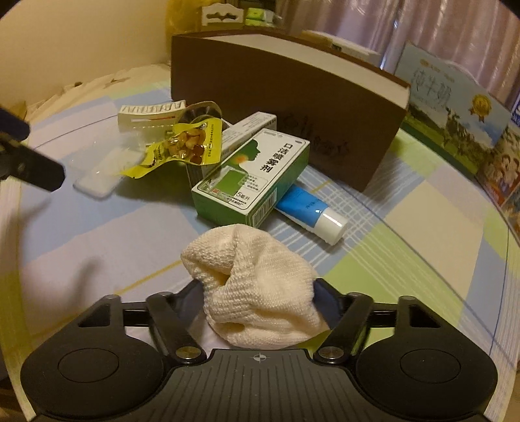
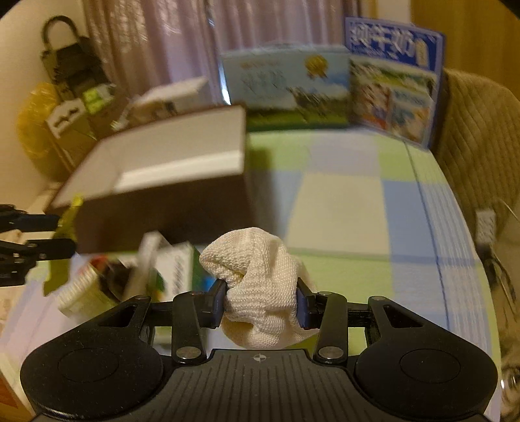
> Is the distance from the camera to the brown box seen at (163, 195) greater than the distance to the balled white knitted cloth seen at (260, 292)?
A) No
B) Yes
B) Yes
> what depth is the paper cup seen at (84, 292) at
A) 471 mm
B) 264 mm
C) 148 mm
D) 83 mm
B) 264 mm
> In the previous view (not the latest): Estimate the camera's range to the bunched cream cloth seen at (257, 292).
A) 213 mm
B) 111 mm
B) 111 mm
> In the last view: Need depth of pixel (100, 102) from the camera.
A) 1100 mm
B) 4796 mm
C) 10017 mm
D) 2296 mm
A) 1100 mm
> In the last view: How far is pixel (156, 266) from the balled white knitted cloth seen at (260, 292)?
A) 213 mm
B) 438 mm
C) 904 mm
A) 213 mm
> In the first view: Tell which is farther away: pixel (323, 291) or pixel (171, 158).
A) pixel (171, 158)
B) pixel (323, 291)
A) pixel (171, 158)
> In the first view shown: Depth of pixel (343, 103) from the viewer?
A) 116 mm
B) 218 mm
B) 218 mm
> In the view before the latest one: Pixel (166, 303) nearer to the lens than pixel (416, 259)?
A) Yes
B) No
A) Yes
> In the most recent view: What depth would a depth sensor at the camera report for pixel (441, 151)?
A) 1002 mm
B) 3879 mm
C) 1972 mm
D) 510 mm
D) 510 mm
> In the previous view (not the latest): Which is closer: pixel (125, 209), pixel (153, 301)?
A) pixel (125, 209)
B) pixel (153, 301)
B) pixel (153, 301)
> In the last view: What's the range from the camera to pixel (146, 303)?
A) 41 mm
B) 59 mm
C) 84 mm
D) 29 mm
C) 84 mm
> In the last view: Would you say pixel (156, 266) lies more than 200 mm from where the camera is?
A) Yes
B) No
A) Yes
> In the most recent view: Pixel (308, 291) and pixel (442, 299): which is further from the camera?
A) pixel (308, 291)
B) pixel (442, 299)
B) pixel (442, 299)
